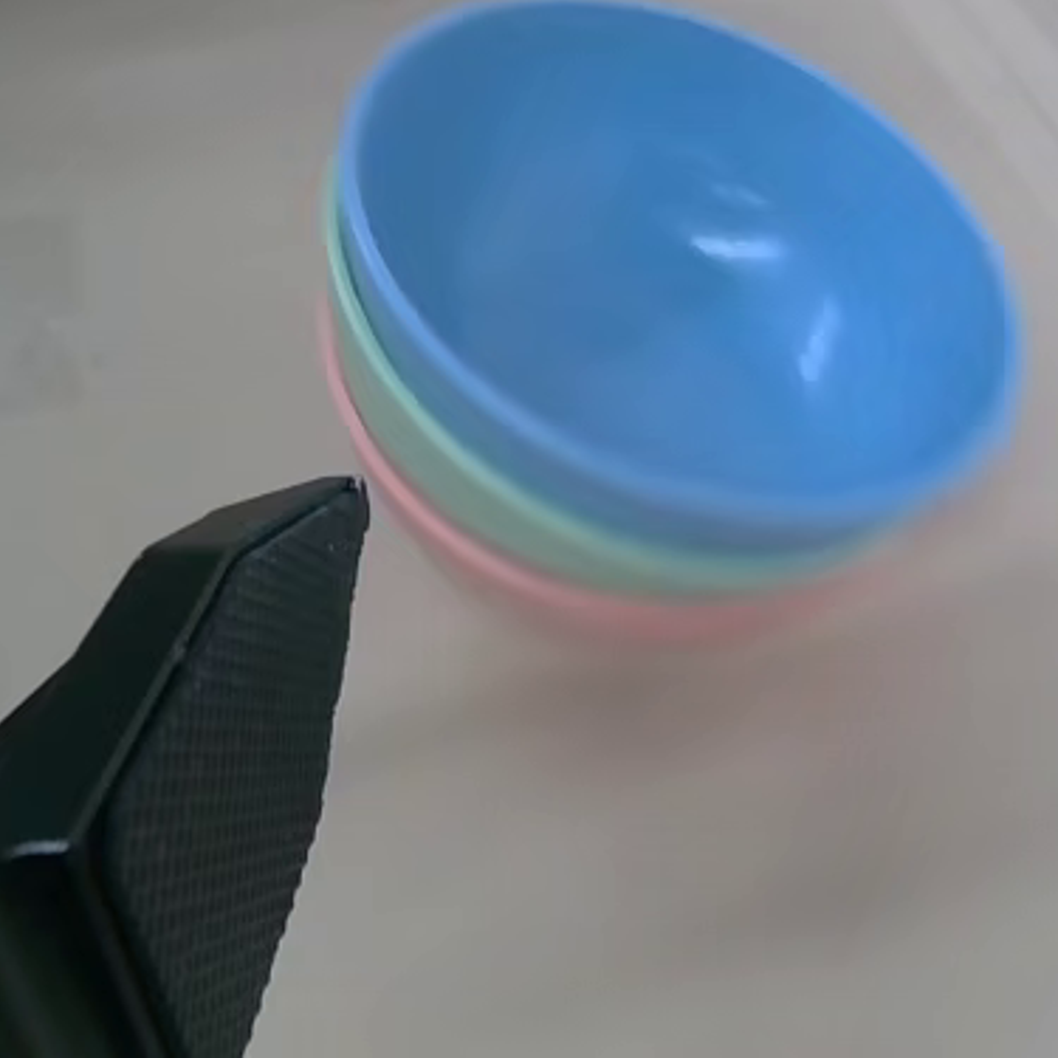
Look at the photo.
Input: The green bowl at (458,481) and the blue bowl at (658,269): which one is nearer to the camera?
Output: the green bowl
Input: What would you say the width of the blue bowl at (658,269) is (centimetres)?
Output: 13.5 cm
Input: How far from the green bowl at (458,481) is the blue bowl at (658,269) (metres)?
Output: 0.104 m
